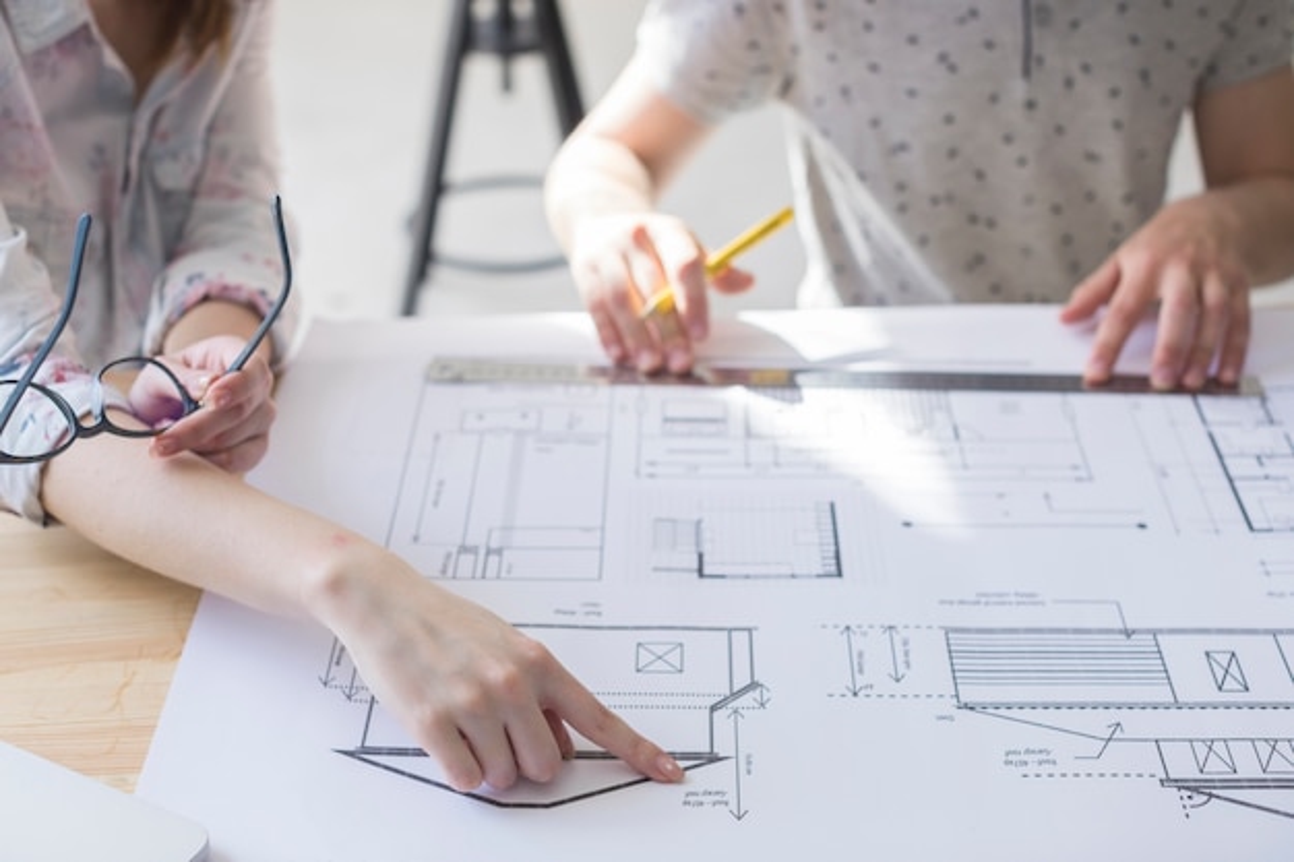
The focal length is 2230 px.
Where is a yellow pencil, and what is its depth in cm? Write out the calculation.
Pixel: (722, 259)
Opposite edges: (641, 317), (792, 209)
Apparent size = sqrt((792 - 641)^2 + (317 - 209)^2) = 186 px
Real size: about 11.1 cm
Distance = focal length * real size / apparent size = 2230 * 11.1 / 186 = 133.1 cm
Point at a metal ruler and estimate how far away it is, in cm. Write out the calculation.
Pixel: (798, 377)
Opposite edges: (426, 371), (1257, 389)
Apparent size = sqrt((1257 - 426)^2 + (389 - 371)^2) = 831 px
Real size: about 48.5 cm
Distance = focal length * real size / apparent size = 2230 * 48.5 / 831 = 130.2 cm
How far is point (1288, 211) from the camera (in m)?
1.439
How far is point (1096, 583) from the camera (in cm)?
114.4
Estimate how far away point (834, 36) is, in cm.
148.2
